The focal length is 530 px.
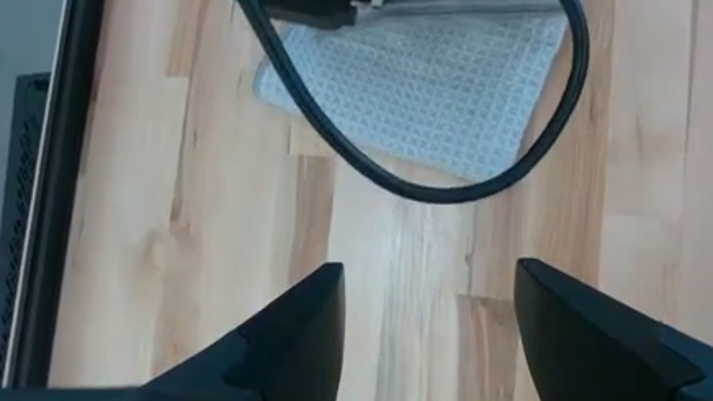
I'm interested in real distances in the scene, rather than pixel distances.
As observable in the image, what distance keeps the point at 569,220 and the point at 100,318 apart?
0.355 m

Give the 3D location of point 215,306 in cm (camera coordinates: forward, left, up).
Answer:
(39.1, 10.3, -7.7)

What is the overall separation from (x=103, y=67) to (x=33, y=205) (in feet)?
0.410

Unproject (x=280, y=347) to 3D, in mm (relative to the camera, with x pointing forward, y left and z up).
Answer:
(70, 10, -19)

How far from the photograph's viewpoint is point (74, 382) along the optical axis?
0.424 m

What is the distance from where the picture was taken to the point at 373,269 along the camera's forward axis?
1.170 ft

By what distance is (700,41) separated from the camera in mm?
306

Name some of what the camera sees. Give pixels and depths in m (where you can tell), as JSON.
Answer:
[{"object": "towel", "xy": [447, 79], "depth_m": 0.353}, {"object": "looping cable", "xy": [530, 159]}]

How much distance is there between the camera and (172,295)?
0.403 meters

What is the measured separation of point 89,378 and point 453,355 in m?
0.285

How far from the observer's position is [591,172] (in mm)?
319

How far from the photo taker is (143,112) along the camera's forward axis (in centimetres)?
42.8

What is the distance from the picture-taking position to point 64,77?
0.438 metres

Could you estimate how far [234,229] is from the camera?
393 mm

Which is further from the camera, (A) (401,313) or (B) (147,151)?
(B) (147,151)

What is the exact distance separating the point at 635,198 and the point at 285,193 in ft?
0.753

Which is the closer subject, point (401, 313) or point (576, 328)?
point (576, 328)

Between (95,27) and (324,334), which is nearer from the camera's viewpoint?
(324,334)
